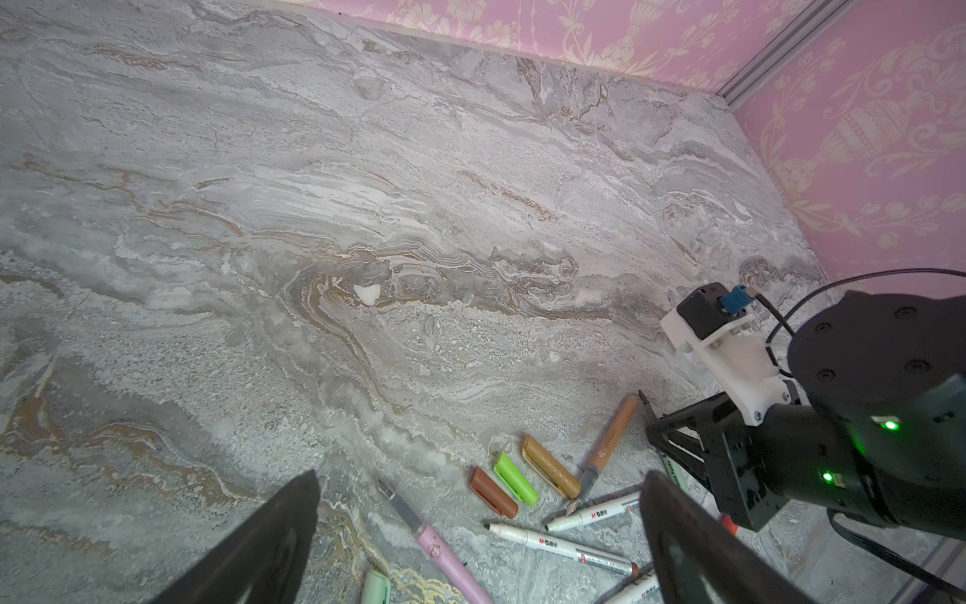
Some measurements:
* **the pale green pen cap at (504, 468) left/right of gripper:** Right
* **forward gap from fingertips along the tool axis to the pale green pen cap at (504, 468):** 0.11 m
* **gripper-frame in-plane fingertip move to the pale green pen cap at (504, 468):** 0.02 m right, 0.14 m down
